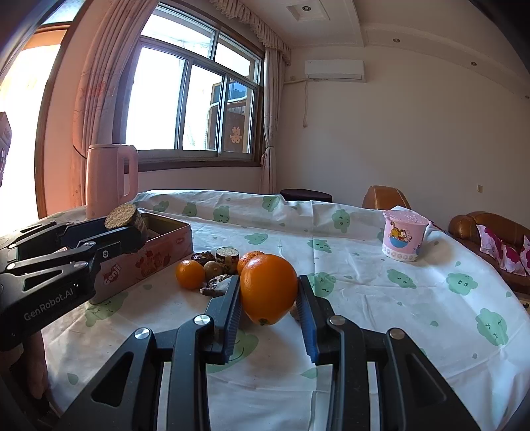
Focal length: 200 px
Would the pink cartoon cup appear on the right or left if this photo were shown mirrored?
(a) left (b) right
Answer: a
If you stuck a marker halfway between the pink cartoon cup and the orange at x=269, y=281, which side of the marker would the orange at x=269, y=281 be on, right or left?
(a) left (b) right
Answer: a
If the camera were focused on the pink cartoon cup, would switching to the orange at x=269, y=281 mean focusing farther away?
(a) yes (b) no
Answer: b
